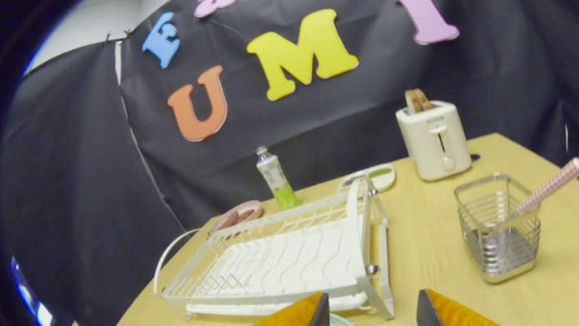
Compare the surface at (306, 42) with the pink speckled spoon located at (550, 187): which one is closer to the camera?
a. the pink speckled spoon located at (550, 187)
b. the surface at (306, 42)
a.
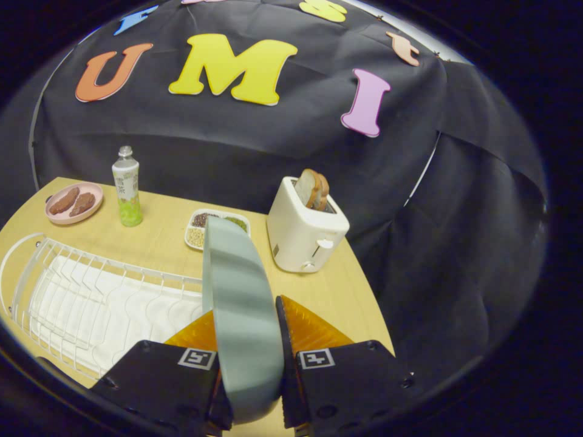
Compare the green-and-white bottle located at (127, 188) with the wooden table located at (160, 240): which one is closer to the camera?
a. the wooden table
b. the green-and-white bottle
b.
